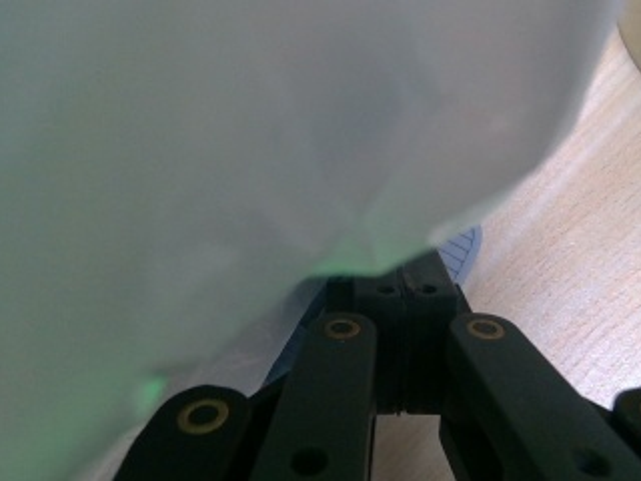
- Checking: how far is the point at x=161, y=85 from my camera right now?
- Maybe 0.134 meters.
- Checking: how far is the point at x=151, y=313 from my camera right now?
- Maybe 0.119 meters.
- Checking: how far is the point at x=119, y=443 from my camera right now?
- Maybe 0.111 meters.
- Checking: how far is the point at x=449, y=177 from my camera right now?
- Maybe 0.131 meters.
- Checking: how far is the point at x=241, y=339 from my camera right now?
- Maybe 0.107 meters.
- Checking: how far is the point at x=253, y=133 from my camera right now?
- Maybe 0.128 meters.
